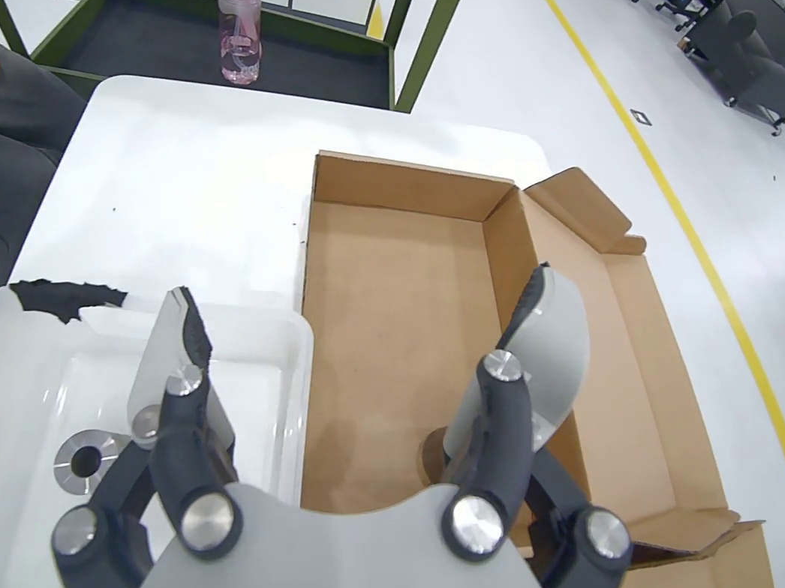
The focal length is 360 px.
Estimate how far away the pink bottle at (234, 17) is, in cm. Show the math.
Actual size ~ 7.2 cm
Opposite edges: (219, 17), (260, 17)
Size in pixels = 260 - 219 = 41 px
Depth = focal length * actual size / size in pixels = 360 * 7.2 / 41 = 63.2 cm
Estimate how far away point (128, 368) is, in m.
0.29
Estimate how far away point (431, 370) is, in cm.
33.6
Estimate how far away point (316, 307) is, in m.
0.34
